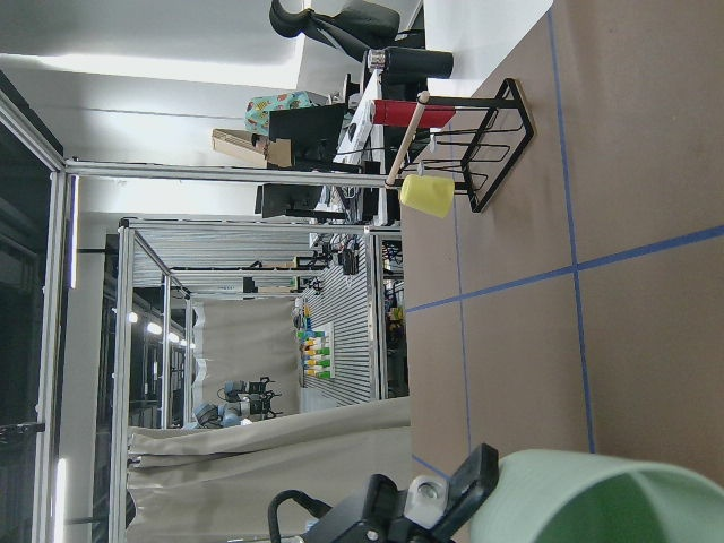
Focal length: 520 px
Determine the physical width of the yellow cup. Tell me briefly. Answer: The real-world width of the yellow cup is close to 2.5 in.
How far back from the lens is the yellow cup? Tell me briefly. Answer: Relative to the camera, the yellow cup sits at a depth of 37.5 in.
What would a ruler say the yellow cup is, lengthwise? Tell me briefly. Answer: Based on the photo, the length of the yellow cup is estimated at 3.8 in.
